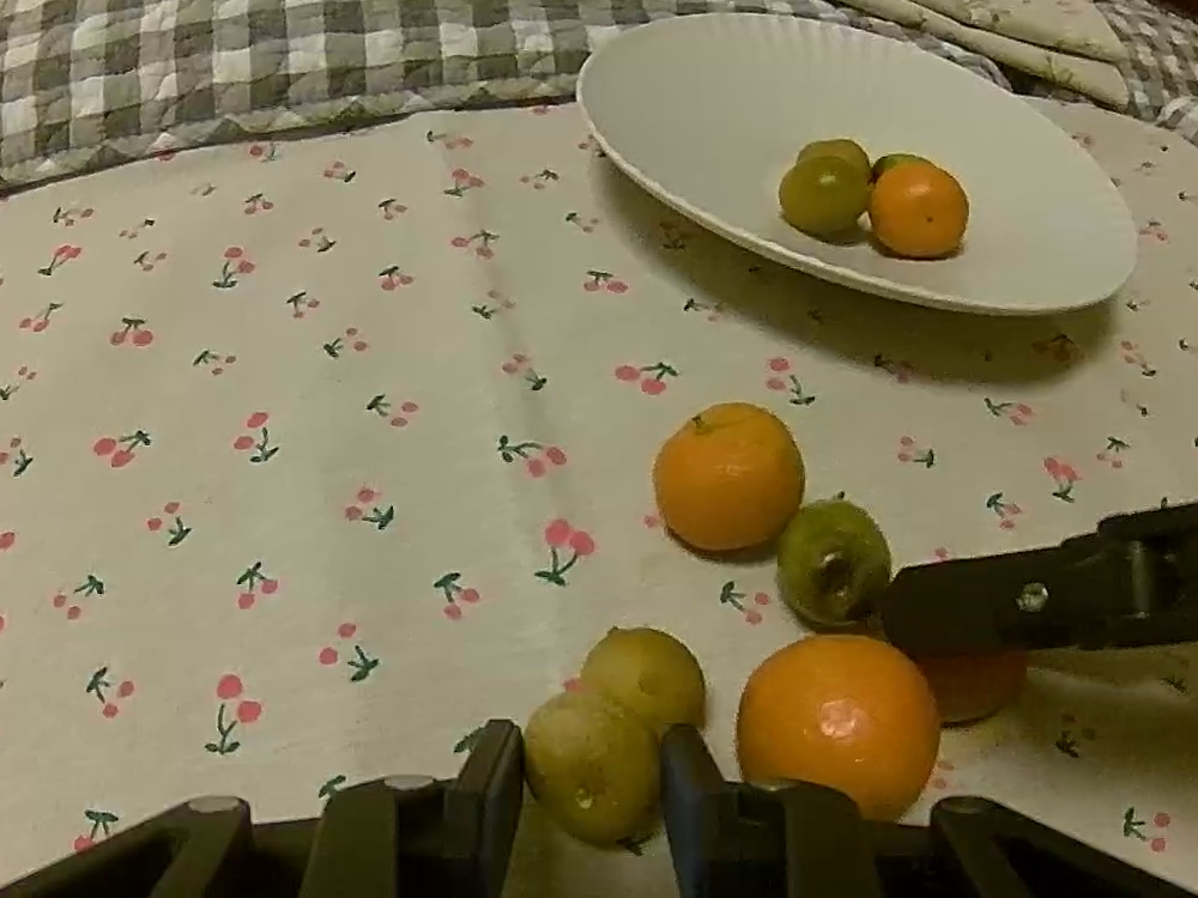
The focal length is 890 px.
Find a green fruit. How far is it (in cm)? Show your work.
Location: (834, 562)
Opposite edges: (776, 569), (891, 560)
Span in the image = √((891 - 776)² + (569 - 560)²) = 115 px
Real span ≈ 2.7 cm
Depth = focal length × real span / span in the image = 890 × 2.7 / 115 = 20.9 cm
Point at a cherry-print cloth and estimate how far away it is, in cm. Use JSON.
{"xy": [151, 496], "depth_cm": 21.3}
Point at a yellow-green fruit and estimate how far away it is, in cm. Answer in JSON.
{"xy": [594, 774], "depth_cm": 14.8}
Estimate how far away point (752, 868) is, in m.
0.101
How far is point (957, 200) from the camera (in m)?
0.277
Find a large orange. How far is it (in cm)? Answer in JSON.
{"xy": [840, 726], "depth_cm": 14.7}
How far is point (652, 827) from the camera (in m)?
0.171
